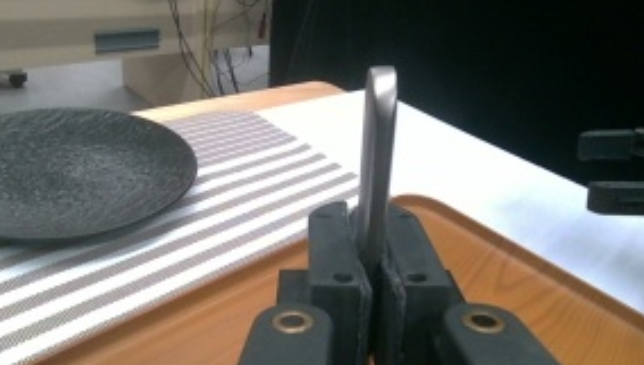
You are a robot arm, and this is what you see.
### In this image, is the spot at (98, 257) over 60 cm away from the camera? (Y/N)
N

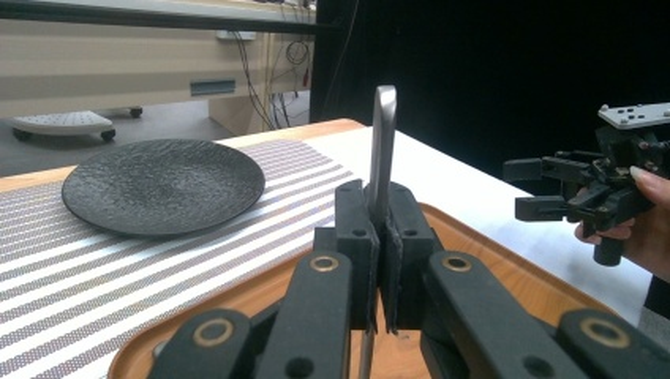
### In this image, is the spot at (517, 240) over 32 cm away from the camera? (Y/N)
Y

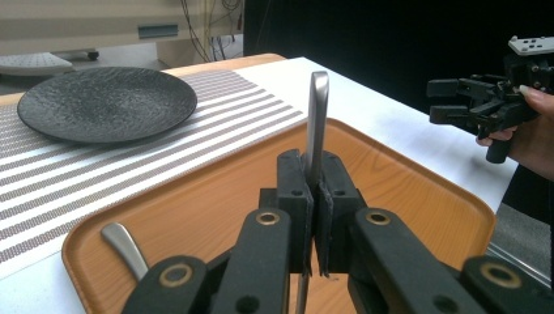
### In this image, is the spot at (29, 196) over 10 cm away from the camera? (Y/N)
Y

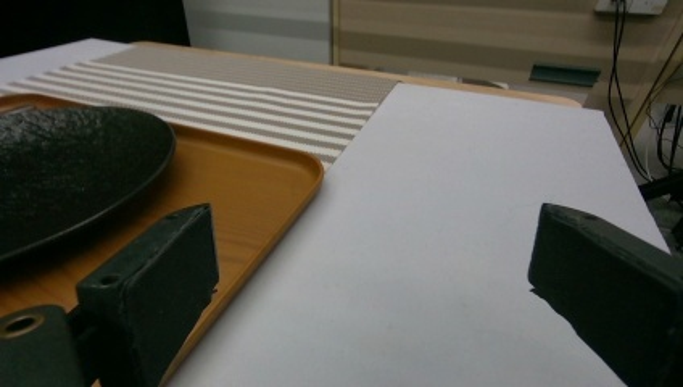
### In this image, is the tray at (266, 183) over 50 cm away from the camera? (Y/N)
N

